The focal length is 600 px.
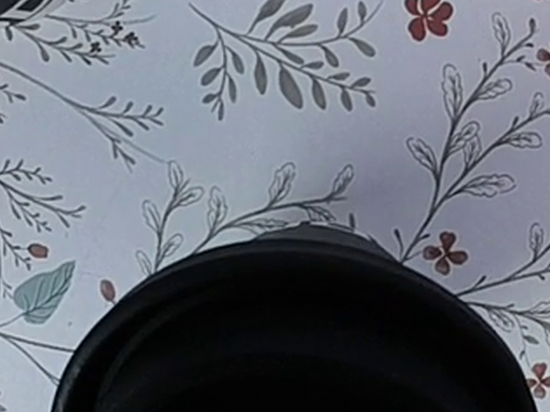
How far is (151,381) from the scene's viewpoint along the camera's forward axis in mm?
79

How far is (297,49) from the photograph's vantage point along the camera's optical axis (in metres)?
0.188

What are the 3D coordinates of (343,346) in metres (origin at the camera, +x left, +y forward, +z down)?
(-0.009, 0.080, 0.019)

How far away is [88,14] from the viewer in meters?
0.194

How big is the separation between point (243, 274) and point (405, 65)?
4.73 inches

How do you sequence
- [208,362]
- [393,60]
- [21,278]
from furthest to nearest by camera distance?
[21,278] > [393,60] > [208,362]

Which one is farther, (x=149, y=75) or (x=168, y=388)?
(x=149, y=75)

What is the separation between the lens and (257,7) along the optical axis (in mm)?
188

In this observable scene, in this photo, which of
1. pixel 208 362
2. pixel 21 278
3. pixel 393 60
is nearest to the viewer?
pixel 208 362

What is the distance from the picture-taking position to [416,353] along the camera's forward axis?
0.276 feet

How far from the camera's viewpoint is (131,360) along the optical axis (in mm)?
87

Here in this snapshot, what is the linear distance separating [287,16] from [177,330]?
130mm

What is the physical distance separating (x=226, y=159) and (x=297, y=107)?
0.029 meters

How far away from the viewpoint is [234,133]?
0.195 m

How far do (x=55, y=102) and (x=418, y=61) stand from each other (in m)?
0.126

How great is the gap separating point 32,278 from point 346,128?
0.128 meters

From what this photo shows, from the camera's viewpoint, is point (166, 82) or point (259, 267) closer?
point (259, 267)

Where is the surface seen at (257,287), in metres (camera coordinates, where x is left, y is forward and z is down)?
(0.003, 0.090, 0.012)

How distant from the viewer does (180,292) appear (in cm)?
9.0

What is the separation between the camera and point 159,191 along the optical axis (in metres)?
0.200

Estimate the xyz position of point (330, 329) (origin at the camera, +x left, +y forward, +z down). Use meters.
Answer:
(-0.008, 0.083, 0.017)

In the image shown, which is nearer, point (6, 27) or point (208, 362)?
point (208, 362)
